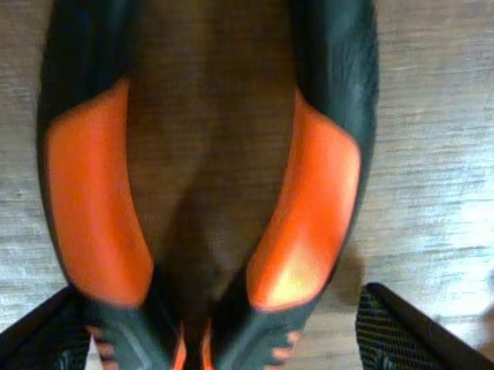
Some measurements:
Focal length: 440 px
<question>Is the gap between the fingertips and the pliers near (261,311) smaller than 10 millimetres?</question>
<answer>no</answer>
